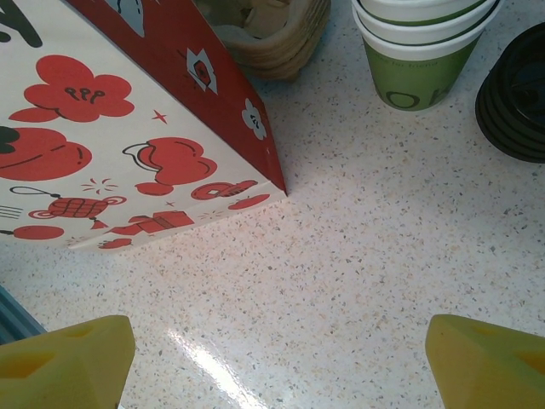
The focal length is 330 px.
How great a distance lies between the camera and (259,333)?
296 millimetres

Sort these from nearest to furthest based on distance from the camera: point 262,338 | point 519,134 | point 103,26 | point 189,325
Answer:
point 103,26 → point 519,134 → point 262,338 → point 189,325

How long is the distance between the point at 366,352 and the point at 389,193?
13.3cm

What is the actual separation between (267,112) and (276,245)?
138 mm

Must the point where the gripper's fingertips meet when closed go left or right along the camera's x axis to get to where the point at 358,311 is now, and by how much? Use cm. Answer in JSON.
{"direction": "right", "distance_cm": 6.9}

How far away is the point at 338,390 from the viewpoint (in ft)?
0.873

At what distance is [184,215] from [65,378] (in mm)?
237

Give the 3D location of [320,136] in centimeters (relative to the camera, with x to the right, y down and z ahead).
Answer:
(4.5, -6.8, 32.1)

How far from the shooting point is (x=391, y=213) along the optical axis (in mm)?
285

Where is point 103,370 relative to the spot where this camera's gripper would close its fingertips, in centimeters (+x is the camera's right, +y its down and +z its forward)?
(-4.2, 0.4, -1.4)

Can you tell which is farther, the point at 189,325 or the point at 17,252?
the point at 17,252

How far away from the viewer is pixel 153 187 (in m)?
0.229

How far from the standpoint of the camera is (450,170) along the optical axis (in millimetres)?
278

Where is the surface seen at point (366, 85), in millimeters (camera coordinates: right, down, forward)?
(89, -117, 318)

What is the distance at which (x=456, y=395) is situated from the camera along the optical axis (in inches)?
3.13

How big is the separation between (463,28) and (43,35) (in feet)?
0.666

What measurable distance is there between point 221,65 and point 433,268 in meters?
0.225

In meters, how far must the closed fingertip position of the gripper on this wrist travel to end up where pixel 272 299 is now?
0.212

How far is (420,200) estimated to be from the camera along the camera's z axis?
280 millimetres

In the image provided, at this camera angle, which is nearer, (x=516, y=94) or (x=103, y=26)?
(x=103, y=26)

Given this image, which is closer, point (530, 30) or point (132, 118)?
point (132, 118)

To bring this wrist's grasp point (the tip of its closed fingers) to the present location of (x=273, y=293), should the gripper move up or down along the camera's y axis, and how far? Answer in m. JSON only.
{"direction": "down", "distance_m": 0.042}

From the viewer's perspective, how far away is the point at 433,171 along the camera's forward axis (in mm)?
282

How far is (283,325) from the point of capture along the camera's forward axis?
0.291m

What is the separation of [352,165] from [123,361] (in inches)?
10.11

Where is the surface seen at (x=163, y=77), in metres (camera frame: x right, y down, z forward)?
(-0.048, -0.057, 0.144)

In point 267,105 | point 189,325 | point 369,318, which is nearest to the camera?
point 369,318
